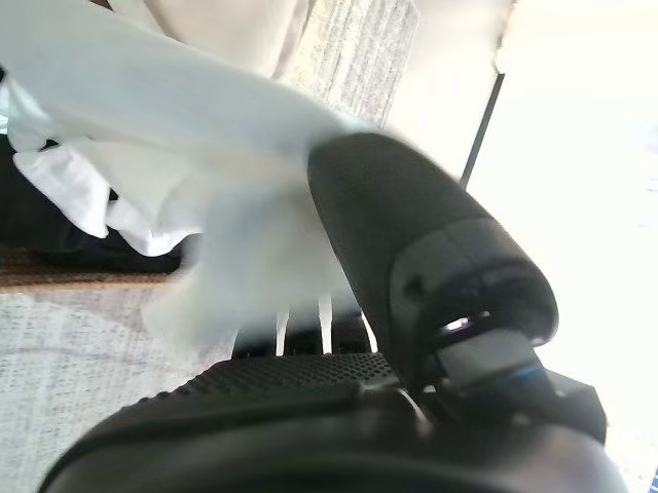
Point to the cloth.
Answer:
(174, 113)

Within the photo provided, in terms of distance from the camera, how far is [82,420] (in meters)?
0.779

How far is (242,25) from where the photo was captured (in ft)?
1.515

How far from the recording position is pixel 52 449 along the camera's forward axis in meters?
0.742

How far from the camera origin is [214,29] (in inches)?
17.58
